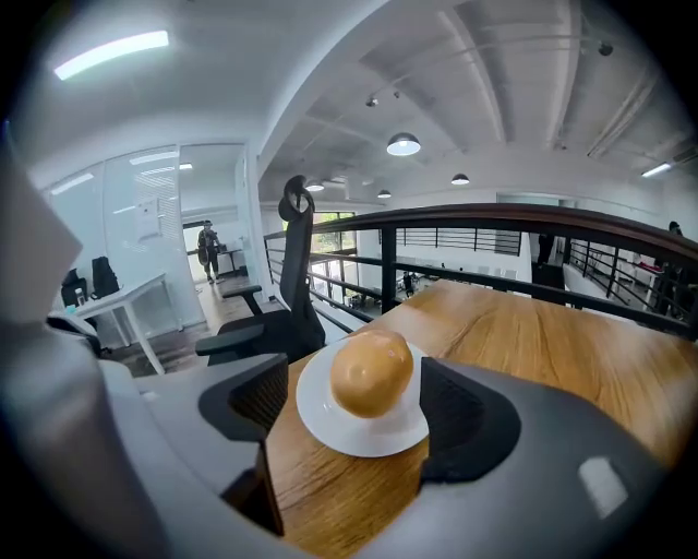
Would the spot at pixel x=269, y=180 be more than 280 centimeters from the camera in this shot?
yep
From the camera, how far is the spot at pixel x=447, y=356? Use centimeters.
18.7
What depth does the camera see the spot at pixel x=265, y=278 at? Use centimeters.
227.2
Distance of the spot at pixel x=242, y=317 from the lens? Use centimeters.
191.9
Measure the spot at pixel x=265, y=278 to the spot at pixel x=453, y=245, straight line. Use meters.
5.891
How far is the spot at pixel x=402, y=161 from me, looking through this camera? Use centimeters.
480.6
